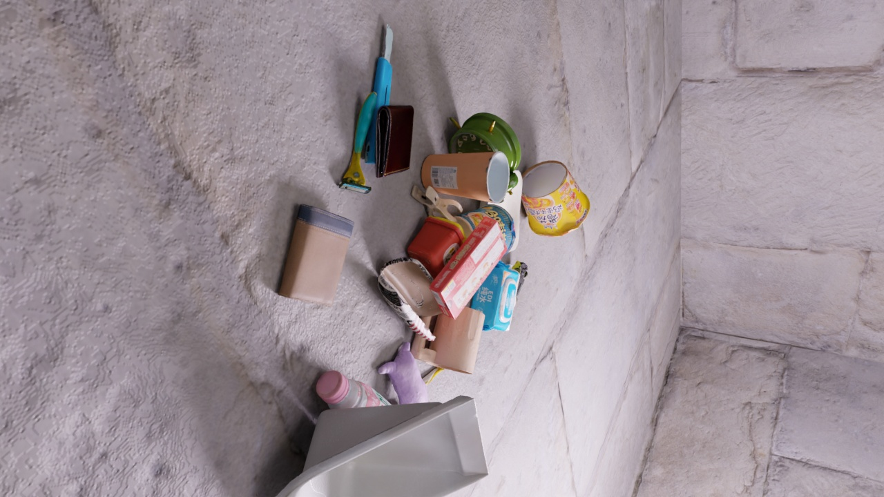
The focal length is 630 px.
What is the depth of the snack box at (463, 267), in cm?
98.1
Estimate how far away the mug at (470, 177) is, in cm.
98.5
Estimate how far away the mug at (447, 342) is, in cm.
106.6
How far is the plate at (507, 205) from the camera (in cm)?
121.2
